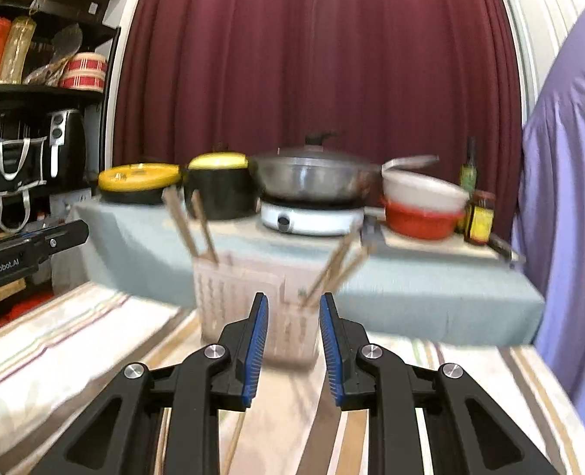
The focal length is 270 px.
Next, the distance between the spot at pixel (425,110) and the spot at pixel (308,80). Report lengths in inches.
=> ~17.2 inches
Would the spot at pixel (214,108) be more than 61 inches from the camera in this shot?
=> No
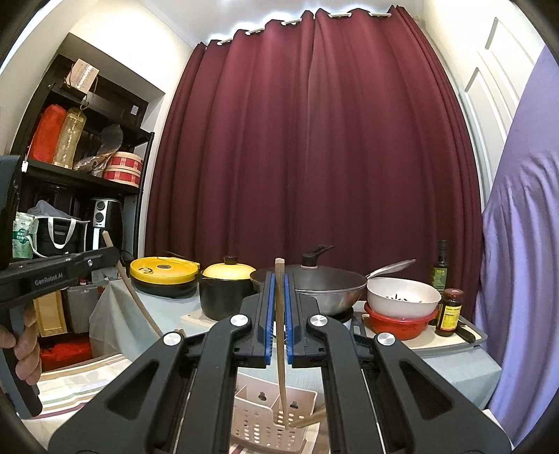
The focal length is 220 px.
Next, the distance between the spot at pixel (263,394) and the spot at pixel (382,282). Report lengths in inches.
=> ~18.8 inches
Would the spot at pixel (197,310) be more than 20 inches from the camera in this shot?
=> Yes
